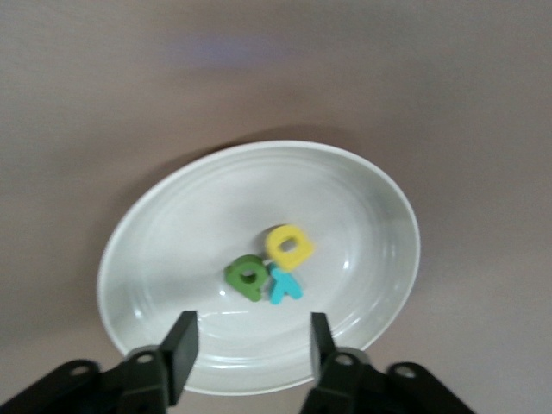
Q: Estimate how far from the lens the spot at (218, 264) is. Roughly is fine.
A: About 215 mm.
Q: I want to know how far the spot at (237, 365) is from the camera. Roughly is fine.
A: Its depth is about 255 mm.
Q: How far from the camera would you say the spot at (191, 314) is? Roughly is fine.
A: Depth: 150 mm.
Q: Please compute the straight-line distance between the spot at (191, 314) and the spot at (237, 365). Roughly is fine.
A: Around 127 mm, point to point.
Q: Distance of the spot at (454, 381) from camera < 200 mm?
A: No
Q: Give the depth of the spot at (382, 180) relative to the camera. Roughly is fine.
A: Roughly 192 mm.
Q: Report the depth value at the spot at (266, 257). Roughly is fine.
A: About 222 mm from the camera.
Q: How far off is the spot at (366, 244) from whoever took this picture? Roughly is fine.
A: That's 233 mm.
